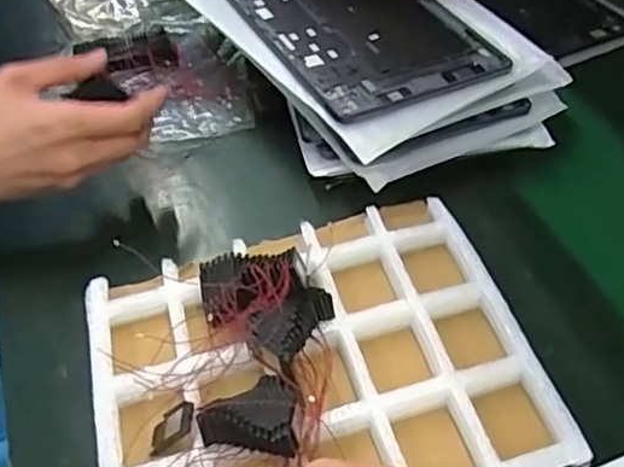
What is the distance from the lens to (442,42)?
574 mm

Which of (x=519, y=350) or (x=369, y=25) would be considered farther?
(x=369, y=25)

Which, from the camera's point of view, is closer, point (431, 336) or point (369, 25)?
point (431, 336)

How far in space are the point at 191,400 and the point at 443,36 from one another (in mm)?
362

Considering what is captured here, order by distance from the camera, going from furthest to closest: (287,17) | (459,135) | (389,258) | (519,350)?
(287,17)
(459,135)
(389,258)
(519,350)

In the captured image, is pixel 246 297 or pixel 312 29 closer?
pixel 246 297

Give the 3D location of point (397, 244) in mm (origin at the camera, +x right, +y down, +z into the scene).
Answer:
(59, 8, 488)

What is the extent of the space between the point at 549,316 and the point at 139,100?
1.033 ft

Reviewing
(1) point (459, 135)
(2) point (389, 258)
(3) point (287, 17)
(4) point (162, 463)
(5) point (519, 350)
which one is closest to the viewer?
(4) point (162, 463)

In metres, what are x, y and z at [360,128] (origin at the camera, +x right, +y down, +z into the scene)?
(0.035, -0.076, 0.505)

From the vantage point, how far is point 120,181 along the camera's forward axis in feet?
1.830

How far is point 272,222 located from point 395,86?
0.141 m

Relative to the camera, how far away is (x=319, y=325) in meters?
0.433

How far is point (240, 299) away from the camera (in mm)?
424

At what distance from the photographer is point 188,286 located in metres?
0.460

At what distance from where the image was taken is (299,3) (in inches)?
24.26

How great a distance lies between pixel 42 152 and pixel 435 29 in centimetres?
32.9

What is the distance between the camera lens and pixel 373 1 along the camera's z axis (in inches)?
24.57

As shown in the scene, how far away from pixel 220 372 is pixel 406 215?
18.6 cm

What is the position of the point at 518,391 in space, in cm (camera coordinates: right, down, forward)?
(12.4, 9.5, 42.3)

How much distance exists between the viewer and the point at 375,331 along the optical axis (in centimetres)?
44.3

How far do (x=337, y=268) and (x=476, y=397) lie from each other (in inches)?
4.93

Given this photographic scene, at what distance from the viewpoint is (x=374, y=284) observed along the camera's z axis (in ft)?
1.611
